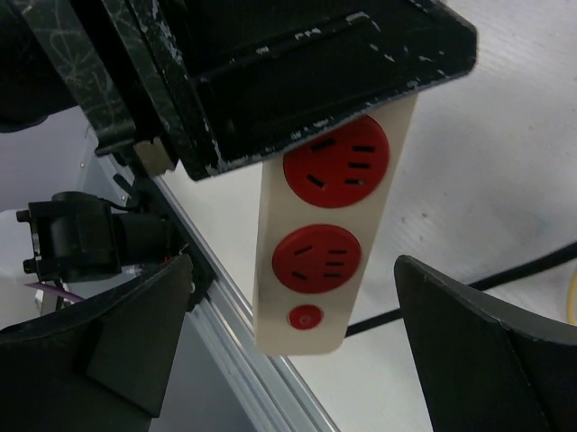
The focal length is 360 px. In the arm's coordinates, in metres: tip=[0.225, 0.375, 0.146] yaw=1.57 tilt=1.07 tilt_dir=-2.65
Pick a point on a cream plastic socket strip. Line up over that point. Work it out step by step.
Cream plastic socket strip: pixel (285, 213)
Where the gripper would land: (292, 264)
Gap right in the picture ≈ 0.009 m
Gap up in the picture ≈ 0.021 m
Picture right, in the arm's axes = (cos(yaw), sin(yaw)) = (cos(1.57), sin(1.57)) = (0.001, 1.000)
Picture up, in the arm's axes = (-sin(yaw), cos(yaw)) = (-1.000, 0.001)
Move = gap right * picture right + gap up * picture up = 0.009 * (0.001, 1.000) + 0.021 * (-1.000, 0.001) = (-0.021, 0.009) m
Goal = tip + move = (0.225, 0.375) + (-0.021, 0.009) = (0.204, 0.384) m
Length of the move = sqrt((-0.021)^2 + 0.009^2) = 0.023 m
Already lined up (within 0.02 m)? 0.023 >= 0.02, so no
